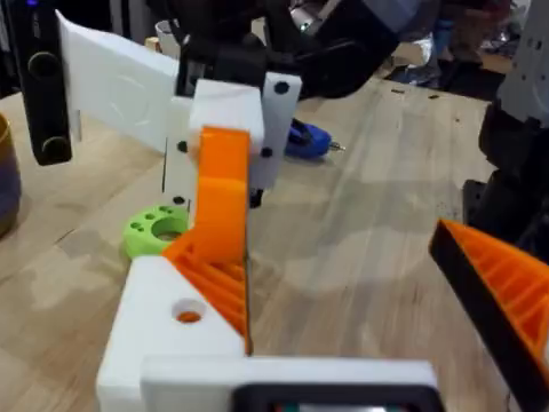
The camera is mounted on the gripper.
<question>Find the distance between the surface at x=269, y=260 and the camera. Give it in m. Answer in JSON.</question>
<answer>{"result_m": 0.417}</answer>
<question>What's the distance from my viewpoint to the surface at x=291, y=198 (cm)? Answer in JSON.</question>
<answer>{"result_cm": 51.2}</answer>
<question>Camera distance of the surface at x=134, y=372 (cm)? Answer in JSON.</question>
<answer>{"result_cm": 10.9}</answer>
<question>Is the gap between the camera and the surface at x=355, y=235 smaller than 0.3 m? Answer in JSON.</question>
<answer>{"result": false}</answer>
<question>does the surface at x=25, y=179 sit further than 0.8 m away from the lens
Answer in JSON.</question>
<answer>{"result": false}</answer>
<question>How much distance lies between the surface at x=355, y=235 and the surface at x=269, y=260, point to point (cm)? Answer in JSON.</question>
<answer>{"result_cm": 11.1}</answer>
